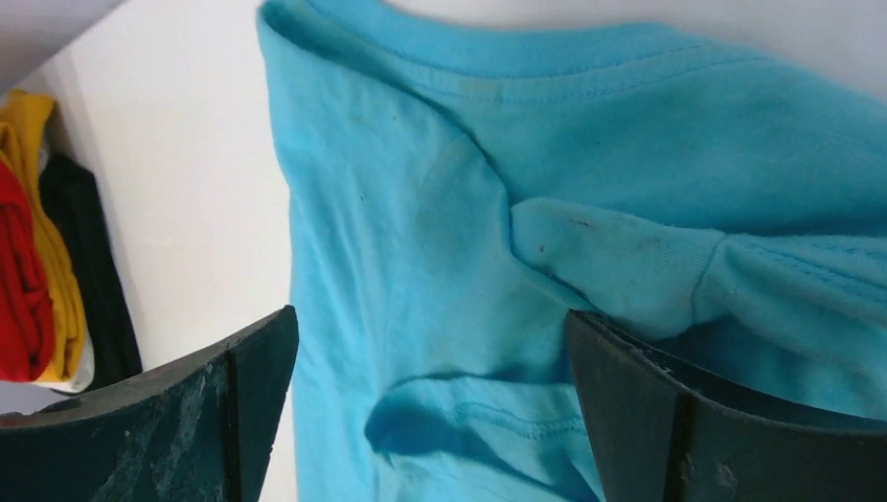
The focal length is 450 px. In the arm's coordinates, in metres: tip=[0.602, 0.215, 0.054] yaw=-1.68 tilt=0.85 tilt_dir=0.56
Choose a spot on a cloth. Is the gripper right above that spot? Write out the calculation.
Cloth: at (26, 112)
Where the gripper would land: (450, 307)
Gap right in the image ~ -0.375 m
Gap up in the image ~ 0.078 m
Image right, in the arm's axes = (cos(yaw), sin(yaw)) = (cos(-1.68), sin(-1.68)) = (-0.109, -0.994)
Image up, in the arm's axes = (-sin(yaw), cos(yaw)) = (0.994, -0.109)
Move = gap right * image right + gap up * image up = -0.375 * (-0.109, -0.994) + 0.078 * (0.994, -0.109) = (0.118, 0.364) m
New position = tip + move = (0.602, 0.215) + (0.118, 0.364) = (0.720, 0.579) m
Distance to move = sqrt(0.118**2 + 0.364**2) = 0.383 m
Lined up (within 0.02 m)? 0.383 >= 0.02, so no
